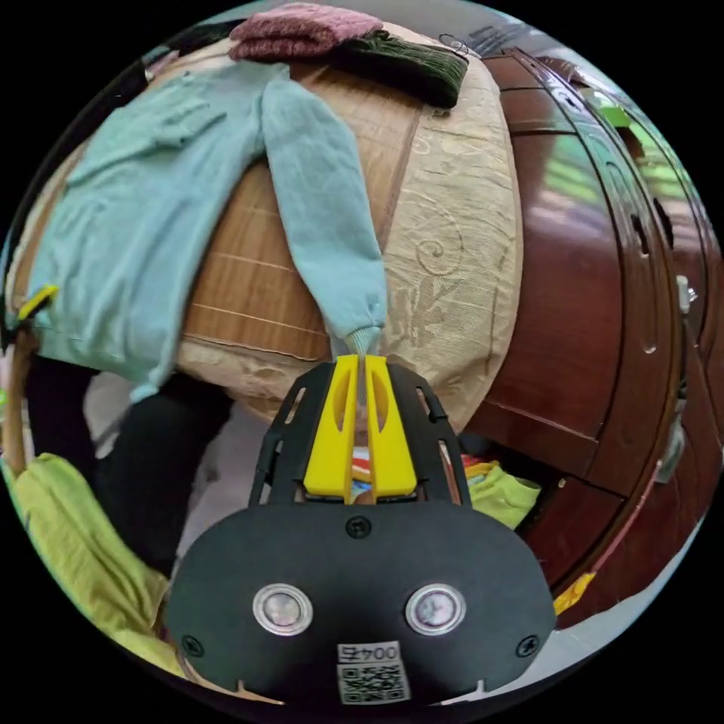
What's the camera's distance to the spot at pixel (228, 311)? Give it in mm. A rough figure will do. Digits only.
226
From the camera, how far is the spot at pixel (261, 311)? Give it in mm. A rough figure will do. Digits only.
237
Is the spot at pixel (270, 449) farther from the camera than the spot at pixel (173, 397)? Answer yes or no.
no
